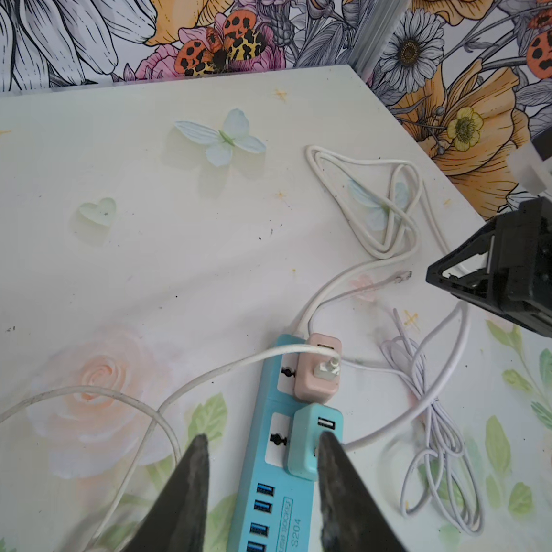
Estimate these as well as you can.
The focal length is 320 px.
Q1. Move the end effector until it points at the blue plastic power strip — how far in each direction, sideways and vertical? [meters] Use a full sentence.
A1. Centering the claw on the blue plastic power strip means moving it 0.004 m to the right and 0.155 m down.

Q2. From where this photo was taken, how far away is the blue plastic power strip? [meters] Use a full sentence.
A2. Looking through the camera, the blue plastic power strip is about 0.223 m away.

